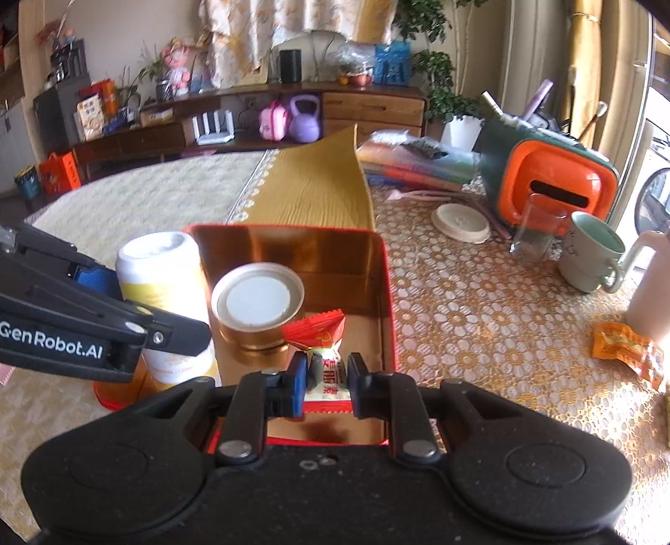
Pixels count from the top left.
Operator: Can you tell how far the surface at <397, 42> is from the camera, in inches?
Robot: Roughly 51 in from the viewpoint.
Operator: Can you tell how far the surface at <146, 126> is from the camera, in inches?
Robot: Roughly 60 in from the viewpoint.
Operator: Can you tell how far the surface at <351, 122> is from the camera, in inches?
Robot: Roughly 56 in from the viewpoint.
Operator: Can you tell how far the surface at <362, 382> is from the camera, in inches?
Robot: Roughly 4 in from the viewpoint.
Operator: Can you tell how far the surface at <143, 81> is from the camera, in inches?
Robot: Roughly 63 in from the viewpoint.
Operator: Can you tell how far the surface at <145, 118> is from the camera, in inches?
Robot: Roughly 60 in from the viewpoint.
